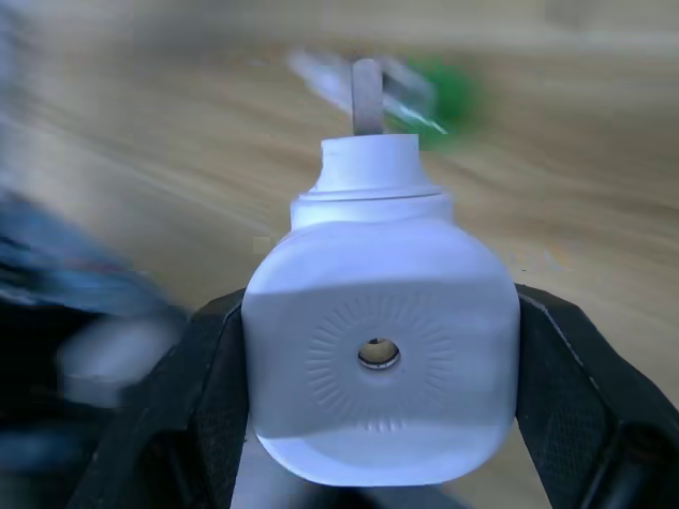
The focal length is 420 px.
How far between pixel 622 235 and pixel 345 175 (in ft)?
0.485

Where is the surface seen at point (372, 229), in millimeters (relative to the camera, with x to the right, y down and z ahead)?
(6, -5, 81)

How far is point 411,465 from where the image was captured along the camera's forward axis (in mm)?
86

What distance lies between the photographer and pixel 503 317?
80 millimetres

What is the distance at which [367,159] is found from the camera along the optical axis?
8.4 cm

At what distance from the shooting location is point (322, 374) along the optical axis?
0.272 feet

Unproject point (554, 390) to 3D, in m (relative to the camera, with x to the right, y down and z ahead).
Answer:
(0.037, 0.023, 0.071)

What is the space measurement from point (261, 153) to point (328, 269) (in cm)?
23.2

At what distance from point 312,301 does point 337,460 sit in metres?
0.035

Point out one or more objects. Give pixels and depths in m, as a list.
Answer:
- mosquito repellent heater (381, 356): 0.086 m

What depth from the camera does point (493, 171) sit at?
20.2 cm

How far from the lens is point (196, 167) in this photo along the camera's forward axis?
1.095 feet

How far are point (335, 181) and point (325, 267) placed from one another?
0.064 feet

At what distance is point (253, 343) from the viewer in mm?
83

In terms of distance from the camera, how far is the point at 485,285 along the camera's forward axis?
0.078 m
